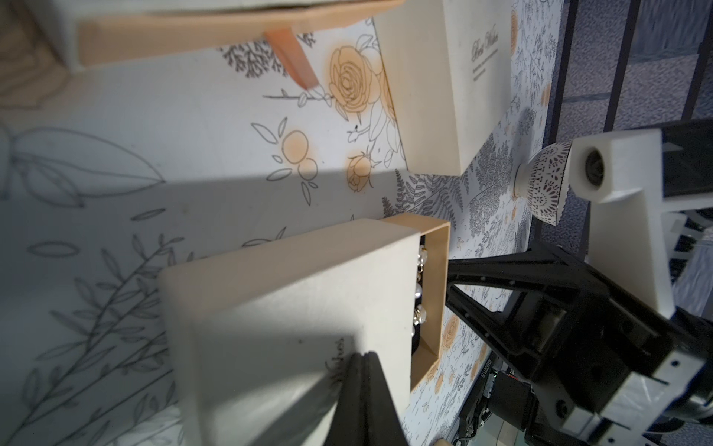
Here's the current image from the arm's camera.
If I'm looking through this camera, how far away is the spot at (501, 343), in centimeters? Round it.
15 cm
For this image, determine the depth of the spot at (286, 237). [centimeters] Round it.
10 cm
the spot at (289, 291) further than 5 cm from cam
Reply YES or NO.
YES
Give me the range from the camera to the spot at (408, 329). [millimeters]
117 mm
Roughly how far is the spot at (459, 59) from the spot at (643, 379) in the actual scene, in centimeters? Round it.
16 cm
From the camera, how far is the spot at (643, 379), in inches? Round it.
4 in
